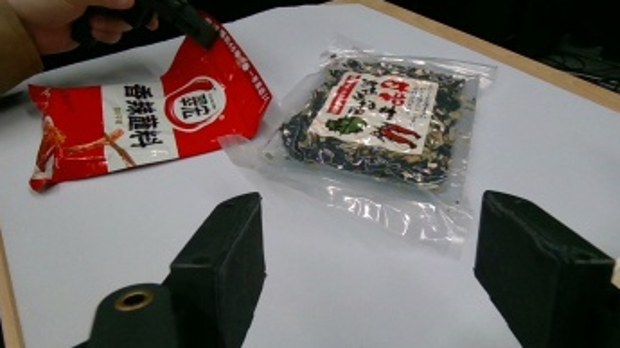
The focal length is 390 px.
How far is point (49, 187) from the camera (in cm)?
32.1
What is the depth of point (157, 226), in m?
0.289
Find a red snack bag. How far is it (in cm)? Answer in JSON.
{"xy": [117, 126], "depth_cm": 36.2}
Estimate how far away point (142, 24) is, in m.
0.391
